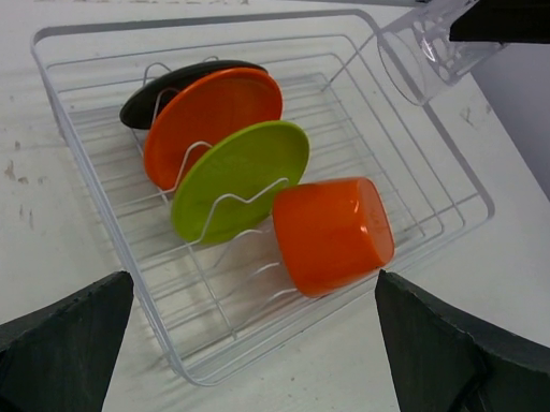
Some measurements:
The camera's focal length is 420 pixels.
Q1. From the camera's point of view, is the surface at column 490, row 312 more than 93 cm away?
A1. Nope

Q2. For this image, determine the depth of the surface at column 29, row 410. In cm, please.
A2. 8.6 cm

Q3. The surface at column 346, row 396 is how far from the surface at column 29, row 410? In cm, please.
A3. 39.4 cm

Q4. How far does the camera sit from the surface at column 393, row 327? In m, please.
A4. 0.123 m

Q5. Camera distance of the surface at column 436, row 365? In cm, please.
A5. 9.0 cm

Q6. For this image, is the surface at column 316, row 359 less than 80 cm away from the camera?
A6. Yep

